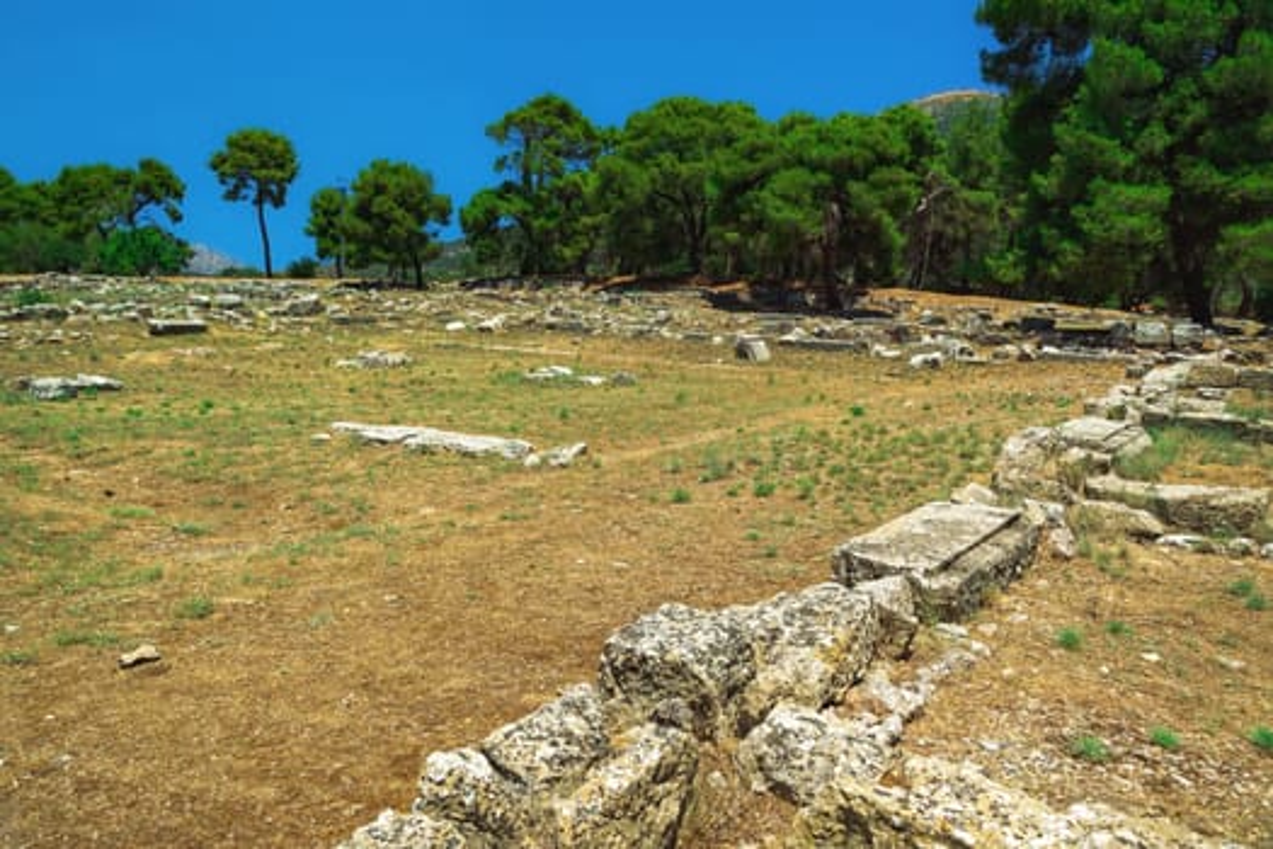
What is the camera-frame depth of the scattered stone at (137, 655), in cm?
552.0
